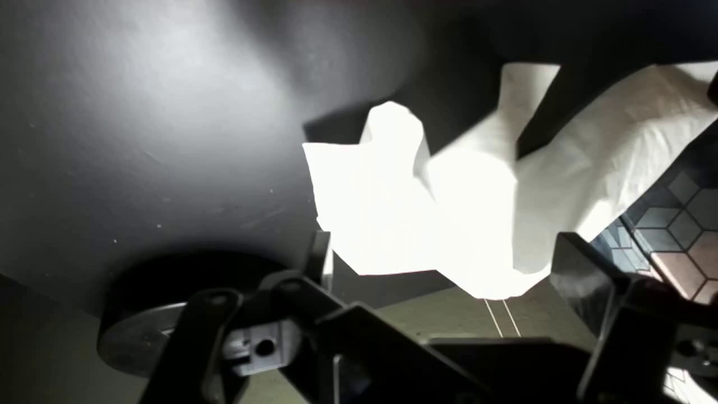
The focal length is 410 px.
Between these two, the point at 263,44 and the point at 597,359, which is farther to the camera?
the point at 263,44

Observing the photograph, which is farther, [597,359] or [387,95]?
[387,95]

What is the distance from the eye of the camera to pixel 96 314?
0.264 m

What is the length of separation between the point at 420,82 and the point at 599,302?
0.338 ft

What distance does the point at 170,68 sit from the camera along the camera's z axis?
0.473 ft

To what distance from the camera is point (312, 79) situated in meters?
0.158

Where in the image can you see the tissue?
(387,214)

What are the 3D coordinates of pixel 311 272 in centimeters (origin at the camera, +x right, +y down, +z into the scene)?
(-1.5, 2.1, 12.7)

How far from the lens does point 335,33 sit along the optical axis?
146 mm

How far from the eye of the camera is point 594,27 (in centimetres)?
16.4

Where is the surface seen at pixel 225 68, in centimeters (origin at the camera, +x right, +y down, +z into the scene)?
(-4.9, -4.9, 14.8)

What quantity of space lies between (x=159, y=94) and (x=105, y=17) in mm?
30

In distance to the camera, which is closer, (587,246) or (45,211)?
(587,246)

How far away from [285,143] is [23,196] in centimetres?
11.5

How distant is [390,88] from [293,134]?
0.046m

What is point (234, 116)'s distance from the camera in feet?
0.541

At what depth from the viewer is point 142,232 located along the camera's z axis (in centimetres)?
21.0

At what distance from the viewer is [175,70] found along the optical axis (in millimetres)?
145
